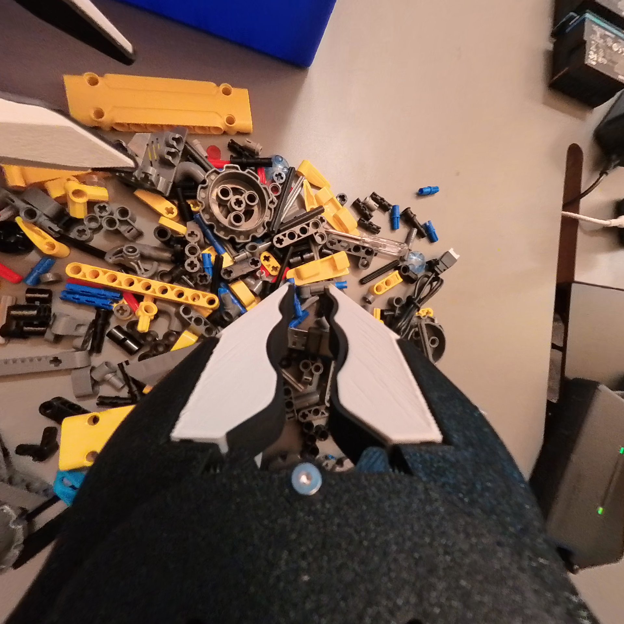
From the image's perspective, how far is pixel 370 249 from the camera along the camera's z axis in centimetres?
17.0

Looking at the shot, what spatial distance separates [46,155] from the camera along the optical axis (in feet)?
0.281

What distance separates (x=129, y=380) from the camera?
0.456 feet

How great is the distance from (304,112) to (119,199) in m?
0.122

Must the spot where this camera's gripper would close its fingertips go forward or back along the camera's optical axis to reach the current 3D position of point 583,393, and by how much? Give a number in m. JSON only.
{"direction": "forward", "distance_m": 0.061}

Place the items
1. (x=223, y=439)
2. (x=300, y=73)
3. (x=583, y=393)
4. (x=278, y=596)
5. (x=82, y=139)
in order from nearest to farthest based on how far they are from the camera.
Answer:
1. (x=278, y=596)
2. (x=223, y=439)
3. (x=82, y=139)
4. (x=300, y=73)
5. (x=583, y=393)

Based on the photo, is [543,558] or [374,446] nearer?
[543,558]

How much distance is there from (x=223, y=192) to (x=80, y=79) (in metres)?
0.085

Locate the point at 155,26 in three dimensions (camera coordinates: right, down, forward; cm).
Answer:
(-8.7, -15.8, 14.5)

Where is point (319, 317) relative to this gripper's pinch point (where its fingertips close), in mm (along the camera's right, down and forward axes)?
(5, 18, 15)

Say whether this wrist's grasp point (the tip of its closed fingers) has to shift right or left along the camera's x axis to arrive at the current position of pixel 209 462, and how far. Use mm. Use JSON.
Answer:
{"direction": "left", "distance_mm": 23}

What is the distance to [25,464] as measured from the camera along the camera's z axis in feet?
0.432

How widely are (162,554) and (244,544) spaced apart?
0.51 inches

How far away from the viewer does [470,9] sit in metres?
0.198

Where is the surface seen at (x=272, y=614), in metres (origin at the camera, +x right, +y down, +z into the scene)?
(-0.006, 0.043, 0.037)

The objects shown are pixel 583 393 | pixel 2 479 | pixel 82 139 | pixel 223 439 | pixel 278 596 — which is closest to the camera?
pixel 278 596

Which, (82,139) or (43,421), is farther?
(43,421)

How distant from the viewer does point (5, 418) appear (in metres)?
0.130

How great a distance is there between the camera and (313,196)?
16.0 centimetres

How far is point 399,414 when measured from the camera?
0.069 metres

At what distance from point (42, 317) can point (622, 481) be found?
0.463 m

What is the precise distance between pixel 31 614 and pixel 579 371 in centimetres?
34.0

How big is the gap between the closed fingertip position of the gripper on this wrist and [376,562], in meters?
0.124

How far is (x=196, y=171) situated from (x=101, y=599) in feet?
0.518

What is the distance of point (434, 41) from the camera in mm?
190

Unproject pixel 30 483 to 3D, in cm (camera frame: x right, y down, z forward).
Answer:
(-13.7, 8.4, 12.8)

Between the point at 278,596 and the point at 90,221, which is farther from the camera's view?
the point at 90,221
